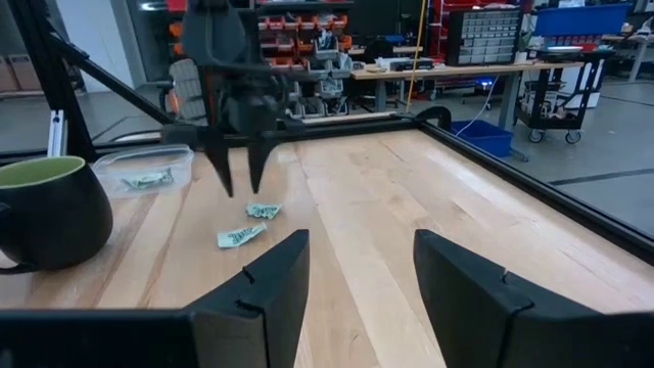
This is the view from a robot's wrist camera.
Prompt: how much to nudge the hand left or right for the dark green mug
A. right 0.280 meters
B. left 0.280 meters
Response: B

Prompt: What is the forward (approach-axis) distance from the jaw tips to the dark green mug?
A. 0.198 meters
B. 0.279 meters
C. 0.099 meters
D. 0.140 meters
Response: A

